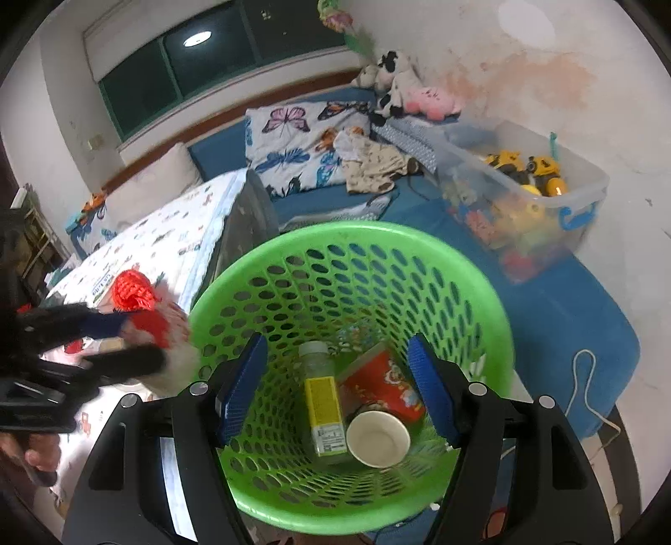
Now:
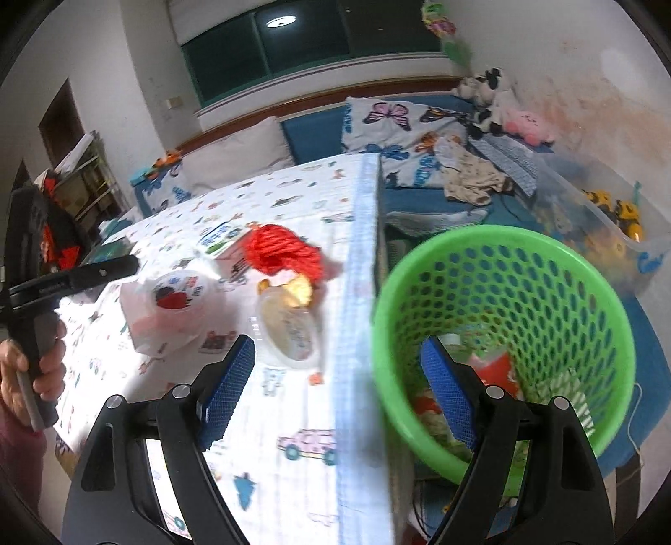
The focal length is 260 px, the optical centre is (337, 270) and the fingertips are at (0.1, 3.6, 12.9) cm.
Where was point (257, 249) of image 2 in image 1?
[117, 294]
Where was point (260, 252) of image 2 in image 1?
[120, 297]
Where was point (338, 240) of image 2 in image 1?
[183, 271]
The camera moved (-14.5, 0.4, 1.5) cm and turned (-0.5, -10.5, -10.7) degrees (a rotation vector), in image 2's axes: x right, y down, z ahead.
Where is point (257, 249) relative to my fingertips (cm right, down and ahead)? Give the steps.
Match in image 1: (117, 294)
Lens distortion: too large to triangulate
Depth by eye ~ 27.6 cm
Right of the camera ~ -8.8 cm
Down from the camera ~ -2.4 cm
From the fingertips = (right, down, depth) - fingertips = (-8.8, -2.4, 27.6) - (0.1, 3.6, 12.9) = (-8.9, -6.0, 14.7) cm
Between the fingers? no
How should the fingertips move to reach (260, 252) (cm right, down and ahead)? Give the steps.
Match in image 1: (120, 297)
Lens distortion: too large to triangulate
Depth by eye ~ 27.7 cm
Right of the camera ~ -8.5 cm
Down from the camera ~ -2.0 cm
From the fingertips = (right, down, depth) - fingertips = (-8.5, -2.0, 27.7) - (0.1, 3.6, 12.9) = (-8.6, -5.6, 14.8) cm
Between the fingers? no
